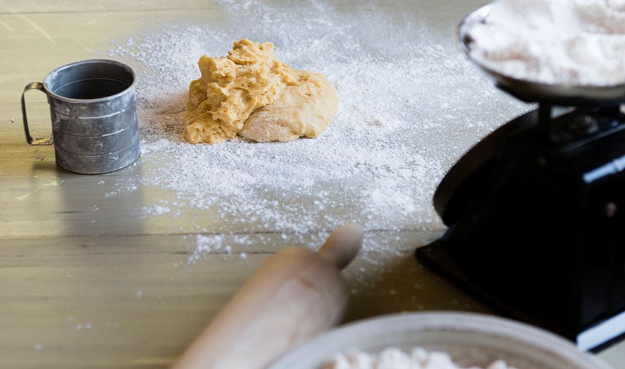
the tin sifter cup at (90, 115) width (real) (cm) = 11.8
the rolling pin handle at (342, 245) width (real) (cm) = 2.8
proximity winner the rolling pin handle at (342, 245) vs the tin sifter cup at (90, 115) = rolling pin handle
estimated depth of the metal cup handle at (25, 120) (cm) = 115.0
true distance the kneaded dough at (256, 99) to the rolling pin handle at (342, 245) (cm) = 30.0
